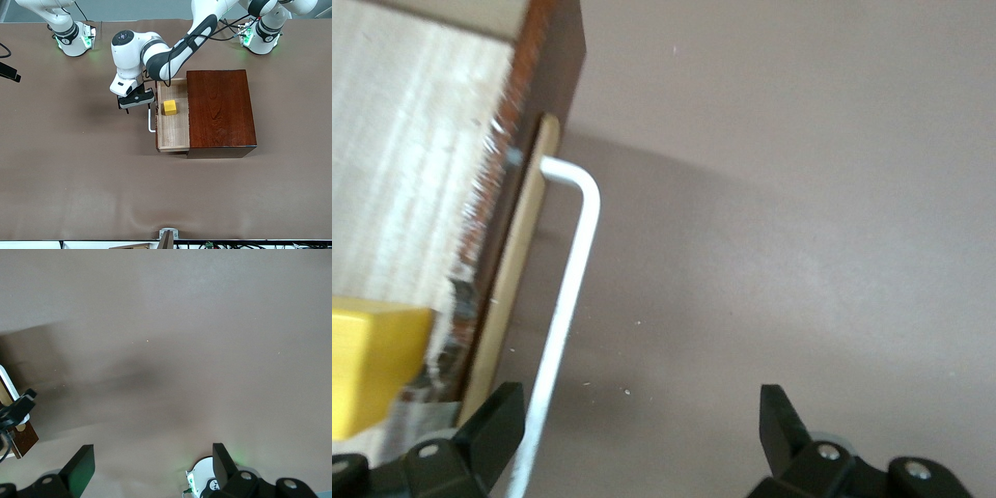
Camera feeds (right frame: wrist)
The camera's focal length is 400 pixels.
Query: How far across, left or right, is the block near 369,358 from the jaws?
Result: 10.7 cm left
